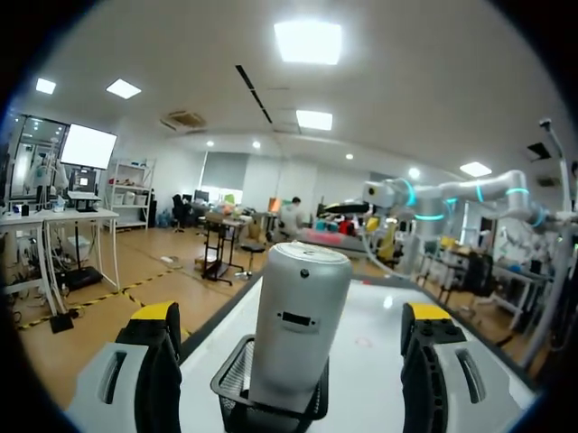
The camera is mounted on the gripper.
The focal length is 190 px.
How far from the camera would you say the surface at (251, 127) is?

3.741 meters

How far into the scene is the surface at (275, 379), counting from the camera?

0.087 meters

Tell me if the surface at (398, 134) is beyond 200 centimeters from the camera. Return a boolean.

true

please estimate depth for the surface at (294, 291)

0.084 meters

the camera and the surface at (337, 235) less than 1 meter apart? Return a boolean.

false

